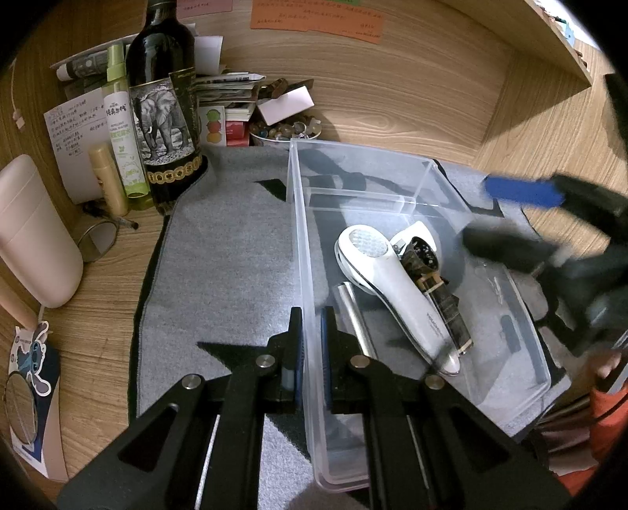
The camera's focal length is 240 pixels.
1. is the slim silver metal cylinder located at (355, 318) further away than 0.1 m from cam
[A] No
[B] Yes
B
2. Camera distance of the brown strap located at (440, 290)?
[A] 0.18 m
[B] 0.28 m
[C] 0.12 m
A
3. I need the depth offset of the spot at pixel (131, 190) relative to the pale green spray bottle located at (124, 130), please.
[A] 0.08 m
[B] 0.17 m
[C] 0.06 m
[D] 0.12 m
C
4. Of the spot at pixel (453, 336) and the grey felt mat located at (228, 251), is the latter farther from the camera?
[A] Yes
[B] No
A
